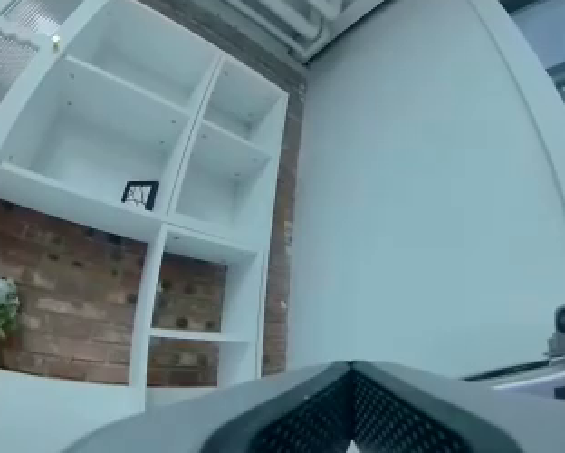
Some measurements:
Query: Estimate, in the real 3D scene, the distance from the spot at pixel [317, 260] to the spot at pixel [133, 385]. A rough figure will do. Reply in plain English.
Result: I'd say 30 inches.
Query: Let me know the depth of the spot at pixel [314, 35]. A rough figure will do. Reply in plain English.
Result: Maybe 53 inches.
Query: If you stretched a string from the spot at pixel [517, 403] straight to the spot at pixel [172, 31], how long would it be? A rough figure will do. Reply in plain English.
Result: I get 45 inches.
Query: Is it the spot at pixel [517, 403] or the spot at pixel [317, 260] that's farther from the camera? Reply in plain English.
Result: The spot at pixel [317, 260] lies farther out.
Query: please estimate depth for the spot at pixel [172, 31]
A rough figure will do. Reply in plain English.
Result: Approximately 32 inches.
Query: Please tell me the depth of the spot at pixel [417, 131] as seen from the camera. A rough figure will do. Reply in plain English.
Result: That's 35 inches.
Query: Please tell me whether the spot at pixel [352, 2] or the spot at pixel [133, 385] is farther from the camera. Reply in plain English.
Result: The more distant is the spot at pixel [352, 2].
